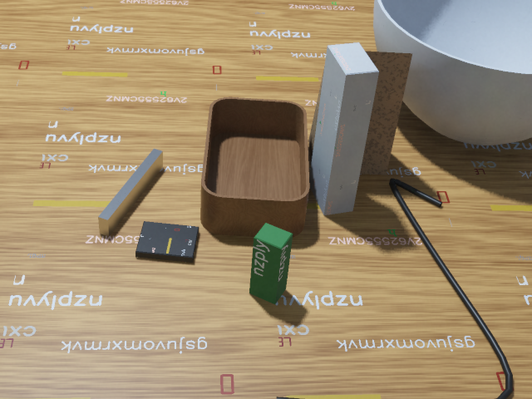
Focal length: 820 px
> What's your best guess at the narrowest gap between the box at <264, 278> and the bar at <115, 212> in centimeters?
Around 14.2 cm
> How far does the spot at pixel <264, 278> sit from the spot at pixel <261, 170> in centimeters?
Around 17.0 cm
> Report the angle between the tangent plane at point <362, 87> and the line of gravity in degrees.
Around 0°
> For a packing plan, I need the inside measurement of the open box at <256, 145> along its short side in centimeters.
Around 9.2 cm
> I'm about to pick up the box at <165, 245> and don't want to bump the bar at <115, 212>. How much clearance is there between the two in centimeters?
Around 2.2 cm
